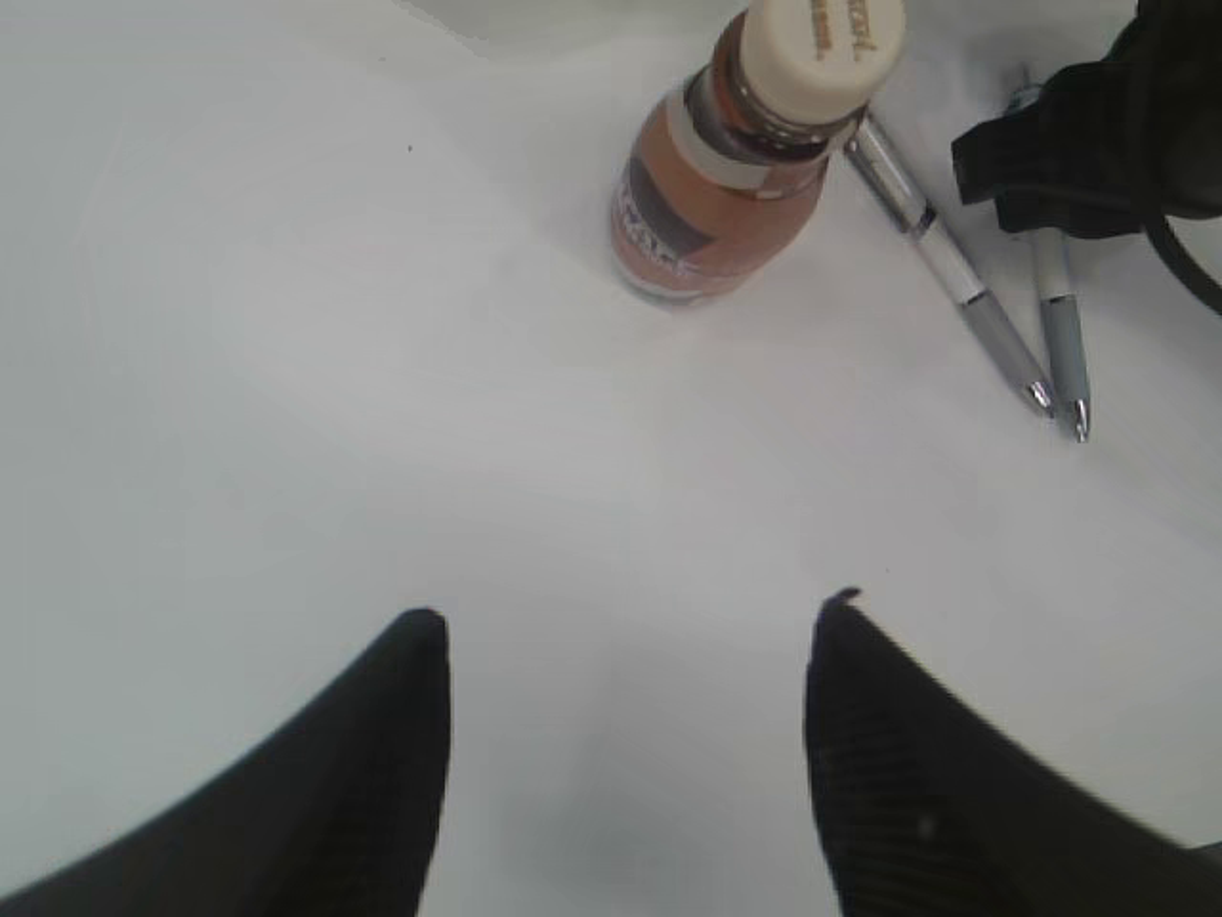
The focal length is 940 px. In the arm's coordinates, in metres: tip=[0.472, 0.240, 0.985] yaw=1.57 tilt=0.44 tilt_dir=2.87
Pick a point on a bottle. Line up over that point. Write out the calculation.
Bottle: at (718, 190)
Where the gripper would land: (544, 548)
Error right in the image ≈ 0.040 m
Error up in the image ≈ 0.101 m
Image right, in the arm's axes = (cos(yaw), sin(yaw)) = (cos(1.57), sin(1.57)) = (0.001, 1.000)
Image up, in the arm's axes = (-sin(yaw), cos(yaw)) = (-1.000, 0.001)
Move = error right × image right + error up × image up = 0.040 × (0.001, 1.000) + 0.101 × (-1.000, 0.001) = (-0.101, 0.040) m
Target = tip + move = (0.472, 0.240) + (-0.101, 0.040) = (0.371, 0.280) m
Distance to move = √((-0.101)² + 0.040²) = 0.109 m
Lined up before moving (within 0.02 m)? 0.109 ≥ 0.02, so no
